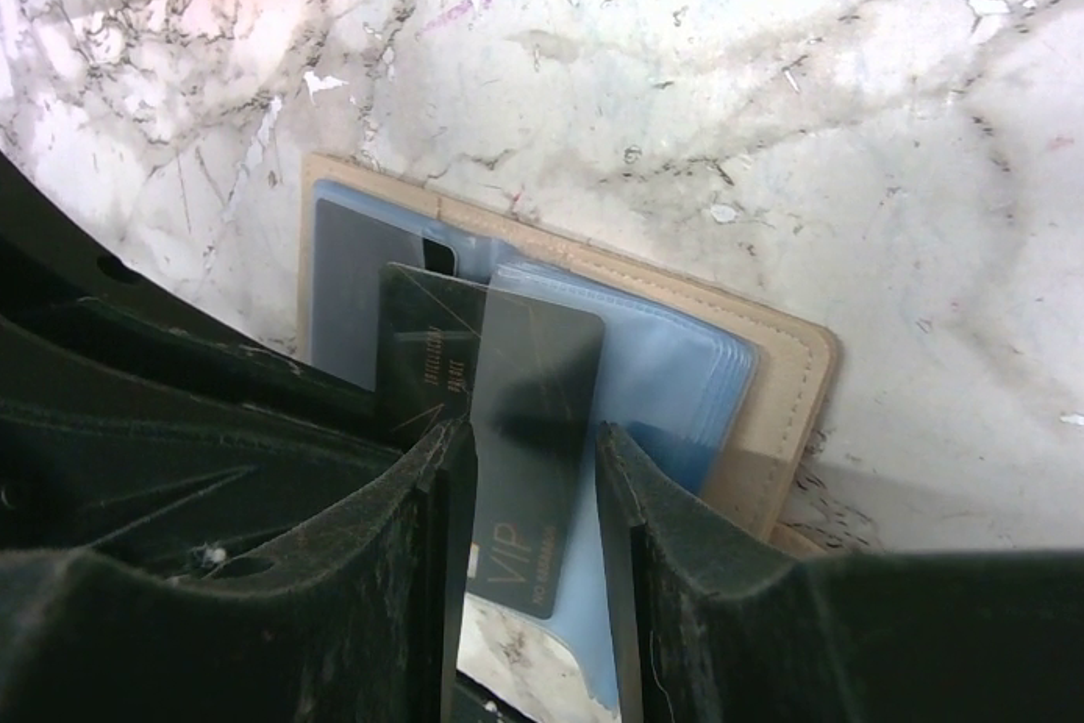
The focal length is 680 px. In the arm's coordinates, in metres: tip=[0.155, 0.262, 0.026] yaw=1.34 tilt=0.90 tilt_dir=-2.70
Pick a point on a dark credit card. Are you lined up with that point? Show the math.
Dark credit card: at (488, 355)
Spot straight below the gripper: (551, 431)
Gap right in the picture ≈ -0.016 m
Gap up in the picture ≈ 0.017 m
Picture right, in the arm's axes = (cos(yaw), sin(yaw)) = (cos(1.34), sin(1.34)) = (0.229, 0.973)
Picture up, in the arm's axes = (-sin(yaw), cos(yaw)) = (-0.973, 0.229)
Move = gap right × picture right + gap up × picture up = -0.016 × (0.229, 0.973) + 0.017 × (-0.973, 0.229) = (-0.020, -0.012) m
Goal = tip + move = (0.155, 0.262) + (-0.020, -0.012) = (0.135, 0.250) m
Length of the move = √((-0.020)² + (-0.012)²) = 0.023 m
Lined up (within 0.02 m)? 0.023 ≥ 0.02, so no
